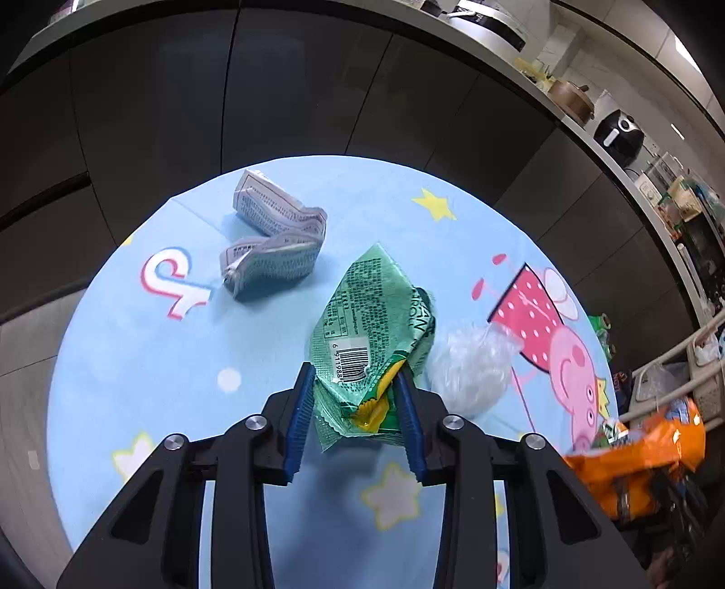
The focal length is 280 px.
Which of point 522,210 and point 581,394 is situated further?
point 522,210

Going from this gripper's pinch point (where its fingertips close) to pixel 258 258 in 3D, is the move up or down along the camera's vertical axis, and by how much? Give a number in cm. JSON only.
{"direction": "up", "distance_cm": 5.9}

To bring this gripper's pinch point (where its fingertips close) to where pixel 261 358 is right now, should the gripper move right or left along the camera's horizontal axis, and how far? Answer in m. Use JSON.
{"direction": "left", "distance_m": 0.052}

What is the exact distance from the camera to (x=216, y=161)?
0.535 m

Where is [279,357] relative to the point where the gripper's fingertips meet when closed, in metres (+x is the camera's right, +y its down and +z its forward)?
(-0.042, -0.005, 0.019)

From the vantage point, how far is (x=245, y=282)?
15.4 centimetres

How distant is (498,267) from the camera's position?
258 millimetres

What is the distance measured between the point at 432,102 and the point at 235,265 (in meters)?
0.793

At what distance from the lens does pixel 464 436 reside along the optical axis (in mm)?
68

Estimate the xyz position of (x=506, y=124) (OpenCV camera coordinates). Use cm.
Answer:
(58.3, -69.3, 78.9)

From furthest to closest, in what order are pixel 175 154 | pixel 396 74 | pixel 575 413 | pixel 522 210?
pixel 522 210, pixel 396 74, pixel 175 154, pixel 575 413

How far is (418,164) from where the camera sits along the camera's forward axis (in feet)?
2.795

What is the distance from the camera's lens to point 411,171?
11.65 inches

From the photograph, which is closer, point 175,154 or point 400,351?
point 400,351

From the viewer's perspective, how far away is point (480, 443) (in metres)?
0.065

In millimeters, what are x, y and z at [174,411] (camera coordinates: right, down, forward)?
(-94, 55, 115)

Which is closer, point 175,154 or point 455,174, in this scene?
point 175,154

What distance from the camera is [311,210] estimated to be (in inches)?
6.15

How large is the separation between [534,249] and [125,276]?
1.413 ft

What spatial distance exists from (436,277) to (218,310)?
163mm

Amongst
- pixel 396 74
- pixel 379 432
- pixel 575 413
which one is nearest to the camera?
pixel 379 432

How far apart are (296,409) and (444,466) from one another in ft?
0.164

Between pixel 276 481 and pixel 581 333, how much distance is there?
362 mm

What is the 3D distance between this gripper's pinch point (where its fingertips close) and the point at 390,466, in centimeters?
6.0

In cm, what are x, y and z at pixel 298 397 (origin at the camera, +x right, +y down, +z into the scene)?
(-2.0, 3.2, 9.2)

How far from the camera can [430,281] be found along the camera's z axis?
8.45 inches

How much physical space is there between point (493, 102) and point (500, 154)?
331 mm
